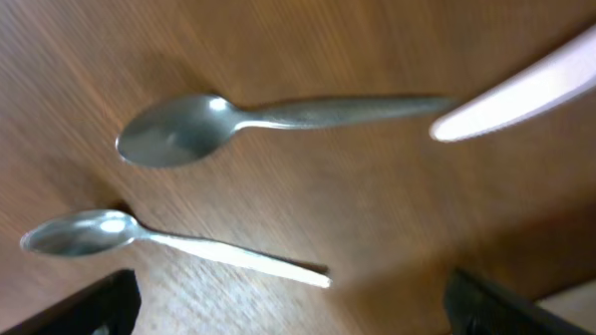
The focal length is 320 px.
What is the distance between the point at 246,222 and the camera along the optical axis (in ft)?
0.518

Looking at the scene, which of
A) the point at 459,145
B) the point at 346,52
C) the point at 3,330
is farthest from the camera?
the point at 3,330

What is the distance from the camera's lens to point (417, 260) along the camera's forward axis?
0.589ft

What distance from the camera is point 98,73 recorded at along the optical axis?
4.81 inches

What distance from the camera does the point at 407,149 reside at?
0.149m

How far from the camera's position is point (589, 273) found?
0.647 feet

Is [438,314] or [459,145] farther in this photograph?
[438,314]

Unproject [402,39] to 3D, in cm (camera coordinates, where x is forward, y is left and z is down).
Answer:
(12.8, -4.1, -5.1)

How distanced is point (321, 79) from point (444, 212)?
0.095 meters

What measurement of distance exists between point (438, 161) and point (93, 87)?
5.96 inches

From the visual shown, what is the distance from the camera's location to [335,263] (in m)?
0.175

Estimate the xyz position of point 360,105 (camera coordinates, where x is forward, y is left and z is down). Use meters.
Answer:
(0.137, -0.026, -0.026)

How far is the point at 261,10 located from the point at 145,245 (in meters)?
0.121

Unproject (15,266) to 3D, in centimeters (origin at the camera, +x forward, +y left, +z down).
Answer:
(15.6, 13.9, 4.9)

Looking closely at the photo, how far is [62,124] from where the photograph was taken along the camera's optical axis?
0.129 m

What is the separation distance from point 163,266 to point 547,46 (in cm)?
20.3

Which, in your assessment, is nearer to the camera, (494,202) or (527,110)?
(527,110)

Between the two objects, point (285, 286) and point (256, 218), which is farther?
point (285, 286)

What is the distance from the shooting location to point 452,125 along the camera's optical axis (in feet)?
0.478

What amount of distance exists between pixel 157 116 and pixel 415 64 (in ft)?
0.351

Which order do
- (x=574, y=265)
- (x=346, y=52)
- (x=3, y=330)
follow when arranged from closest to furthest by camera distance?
(x=346, y=52) → (x=3, y=330) → (x=574, y=265)

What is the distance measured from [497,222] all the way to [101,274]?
210 mm

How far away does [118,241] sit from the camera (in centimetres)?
15.2
